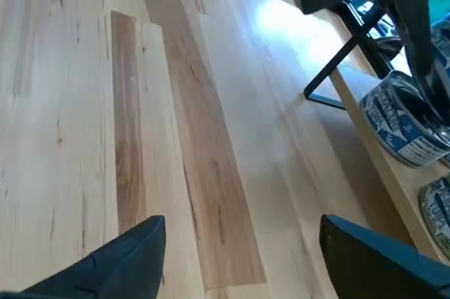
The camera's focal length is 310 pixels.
**Question:** Along the gripper's forward direction, how far do the fingertips have left to the blue-labelled albacore tuna can @ (418, 143)?
[1] 8.6 cm
[2] 14.1 cm
**Answer:** [2] 14.1 cm

**Question:** The blue-labelled albacore tuna can @ (418, 143), left or right of the fingertips, and how much?
[1] 14.6 cm to the right
[2] 14.6 cm to the left
**Answer:** [1] 14.6 cm to the right

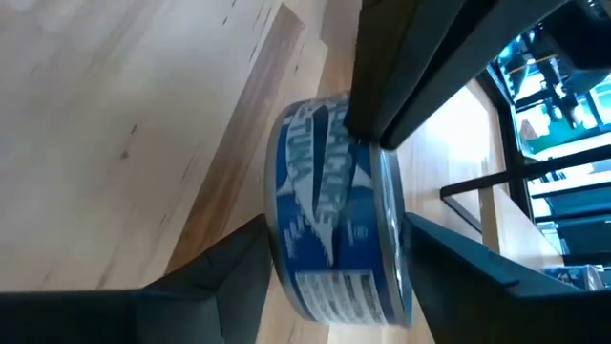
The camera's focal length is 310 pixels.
**Question:** The blue albacore tuna tin @ (334, 197), left or right of the fingertips, and how much, in cm?
**Answer:** 0.4 cm to the left

